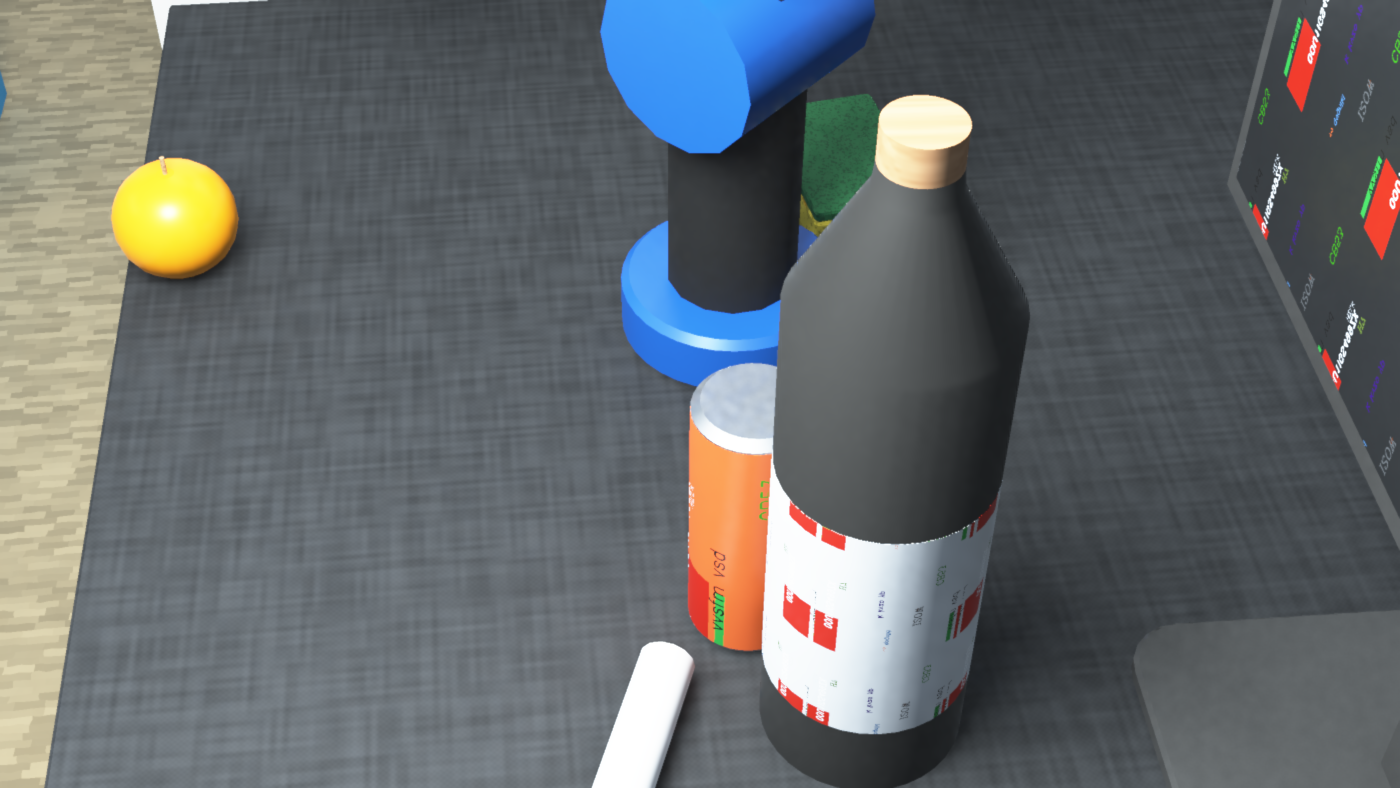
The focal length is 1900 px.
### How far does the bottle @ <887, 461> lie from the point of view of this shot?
26.1 inches

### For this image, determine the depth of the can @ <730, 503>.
30.8 inches

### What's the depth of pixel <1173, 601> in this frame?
34.5 inches

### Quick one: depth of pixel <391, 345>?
39.3 inches

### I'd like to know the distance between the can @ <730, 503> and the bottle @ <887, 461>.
5.2 inches

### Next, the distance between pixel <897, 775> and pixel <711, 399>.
7.0 inches

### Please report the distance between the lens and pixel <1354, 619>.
33.7 inches

